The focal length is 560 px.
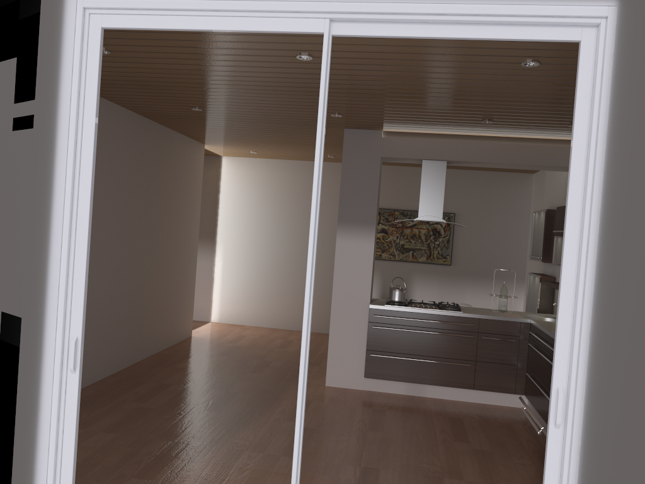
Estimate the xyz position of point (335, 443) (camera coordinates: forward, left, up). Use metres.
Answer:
(4.30, -0.10, -1.55)

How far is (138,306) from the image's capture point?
619cm

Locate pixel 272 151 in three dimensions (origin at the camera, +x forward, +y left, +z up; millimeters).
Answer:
(8028, 720, 1299)

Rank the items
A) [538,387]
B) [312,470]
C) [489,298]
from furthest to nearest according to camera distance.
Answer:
[489,298] > [538,387] > [312,470]

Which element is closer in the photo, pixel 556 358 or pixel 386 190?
pixel 556 358

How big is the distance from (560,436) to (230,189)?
736 centimetres

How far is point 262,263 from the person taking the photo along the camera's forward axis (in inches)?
353

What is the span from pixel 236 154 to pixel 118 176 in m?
3.31

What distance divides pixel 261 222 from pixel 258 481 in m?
5.72

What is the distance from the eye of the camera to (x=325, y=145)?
7055 millimetres

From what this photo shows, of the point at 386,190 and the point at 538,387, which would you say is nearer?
the point at 538,387

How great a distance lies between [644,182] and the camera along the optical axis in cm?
219

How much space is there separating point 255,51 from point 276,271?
575 centimetres

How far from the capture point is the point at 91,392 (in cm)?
509

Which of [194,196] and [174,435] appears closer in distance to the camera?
[174,435]

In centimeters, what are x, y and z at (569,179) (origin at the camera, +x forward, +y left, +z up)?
(229, -101, 25)

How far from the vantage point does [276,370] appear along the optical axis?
20.9 feet

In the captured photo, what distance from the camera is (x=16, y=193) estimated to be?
8.44 ft

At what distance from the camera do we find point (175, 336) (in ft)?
24.0

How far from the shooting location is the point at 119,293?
576cm

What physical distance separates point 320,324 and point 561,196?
4.16m

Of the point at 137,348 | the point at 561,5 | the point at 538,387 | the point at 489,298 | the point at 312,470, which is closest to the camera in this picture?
the point at 561,5

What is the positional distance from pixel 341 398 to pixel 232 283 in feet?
13.2
